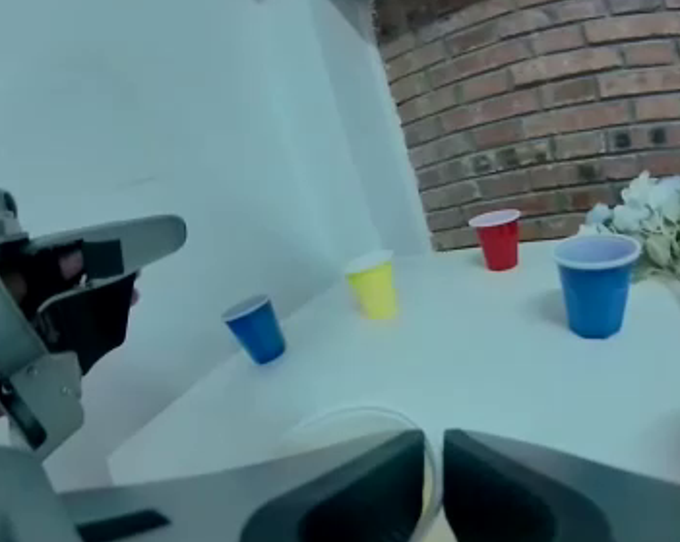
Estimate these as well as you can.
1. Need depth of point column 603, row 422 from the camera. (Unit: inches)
Approx. 4.5 inches
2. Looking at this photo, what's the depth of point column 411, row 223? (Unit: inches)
Approx. 29.3 inches
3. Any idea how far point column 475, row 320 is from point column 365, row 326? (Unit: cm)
Approx. 14.7 centimeters
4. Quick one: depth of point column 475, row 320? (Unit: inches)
Approx. 11.2 inches
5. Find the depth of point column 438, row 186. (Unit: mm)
Approx. 707 millimeters
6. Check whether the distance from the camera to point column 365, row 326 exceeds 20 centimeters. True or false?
True
